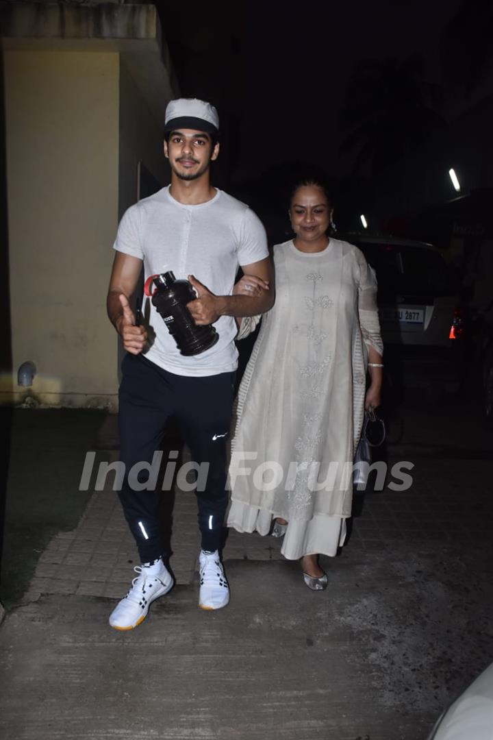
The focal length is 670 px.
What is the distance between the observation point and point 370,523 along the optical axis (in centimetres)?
445

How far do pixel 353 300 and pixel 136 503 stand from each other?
1.42 metres

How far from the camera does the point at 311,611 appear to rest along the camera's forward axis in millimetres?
3305

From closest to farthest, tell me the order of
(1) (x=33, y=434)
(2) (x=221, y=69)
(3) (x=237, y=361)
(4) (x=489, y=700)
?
(4) (x=489, y=700) → (3) (x=237, y=361) → (1) (x=33, y=434) → (2) (x=221, y=69)

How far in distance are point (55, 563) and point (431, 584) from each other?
206 centimetres

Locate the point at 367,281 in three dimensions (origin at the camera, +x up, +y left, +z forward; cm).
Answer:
(45, -61, 340)

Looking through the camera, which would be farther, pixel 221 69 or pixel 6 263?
pixel 221 69

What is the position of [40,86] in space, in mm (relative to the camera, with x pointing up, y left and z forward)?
(2666, 1944, 6312)

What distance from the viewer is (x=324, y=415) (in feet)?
11.0

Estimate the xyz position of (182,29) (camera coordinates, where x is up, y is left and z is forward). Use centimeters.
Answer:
(810, 152, 1595)

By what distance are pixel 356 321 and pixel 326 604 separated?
143 centimetres

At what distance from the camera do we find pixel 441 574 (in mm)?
3771

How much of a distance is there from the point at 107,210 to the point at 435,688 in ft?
17.0

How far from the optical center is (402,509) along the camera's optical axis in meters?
4.71

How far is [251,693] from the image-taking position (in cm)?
268

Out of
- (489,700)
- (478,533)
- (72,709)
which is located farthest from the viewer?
(478,533)

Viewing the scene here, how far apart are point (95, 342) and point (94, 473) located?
201cm

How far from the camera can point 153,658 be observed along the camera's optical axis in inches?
112

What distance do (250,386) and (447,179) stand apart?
23813 mm

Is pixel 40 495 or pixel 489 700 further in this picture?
pixel 40 495

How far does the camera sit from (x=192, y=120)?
2.82m

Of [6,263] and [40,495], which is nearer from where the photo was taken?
[40,495]

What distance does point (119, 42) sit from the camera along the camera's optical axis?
6.01 m
